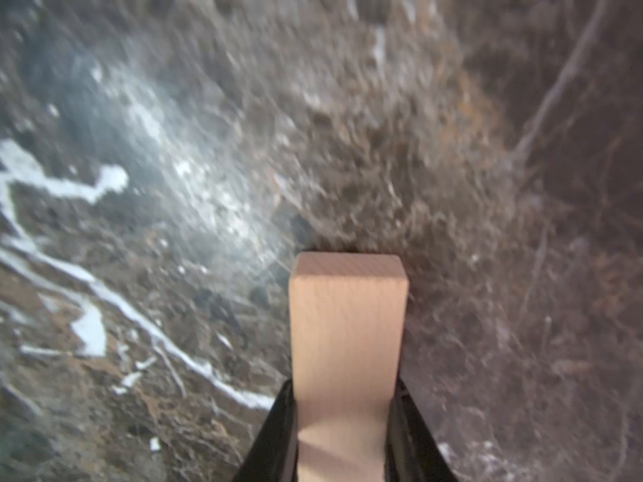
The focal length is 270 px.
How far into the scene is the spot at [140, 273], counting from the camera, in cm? about 8.8 centimetres
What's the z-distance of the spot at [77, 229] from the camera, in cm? about 8.5 centimetres
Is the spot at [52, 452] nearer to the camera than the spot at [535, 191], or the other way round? the spot at [535, 191]
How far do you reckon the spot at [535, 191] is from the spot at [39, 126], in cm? about 12.8 centimetres
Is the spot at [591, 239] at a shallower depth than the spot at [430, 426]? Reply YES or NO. YES
